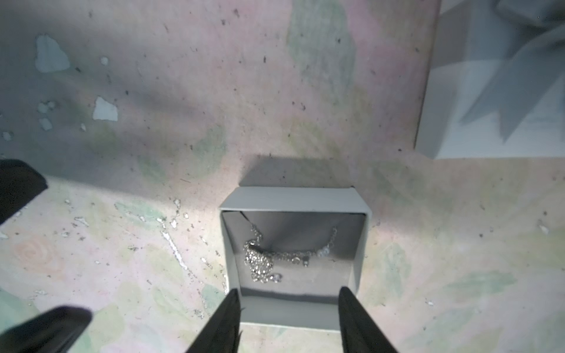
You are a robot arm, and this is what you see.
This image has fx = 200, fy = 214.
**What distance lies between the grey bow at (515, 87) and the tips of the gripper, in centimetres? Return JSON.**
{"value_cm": 12.9}

